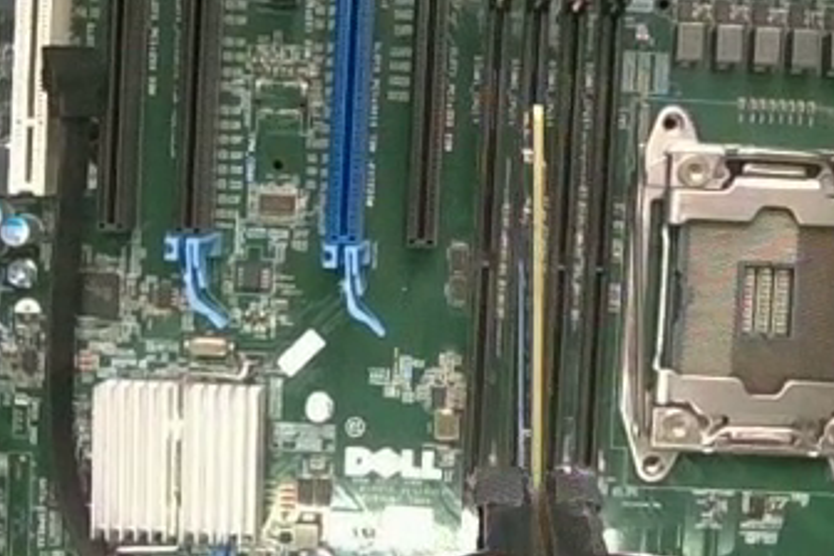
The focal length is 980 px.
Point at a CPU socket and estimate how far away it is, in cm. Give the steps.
Location: (763, 276)
Edges: (754, 453), (771, 149)
Size in pixels = √((771 - 754)² + (453 - 149)²) = 304 px
Real size ≈ 8.3 cm
Depth = focal length · real size / size in pixels = 980 · 8.3 / 304 = 26.8 cm
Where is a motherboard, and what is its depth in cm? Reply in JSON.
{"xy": [527, 70], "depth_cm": 26.4}
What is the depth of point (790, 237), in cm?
26.6
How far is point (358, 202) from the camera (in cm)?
26.1
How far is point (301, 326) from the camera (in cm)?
26.7
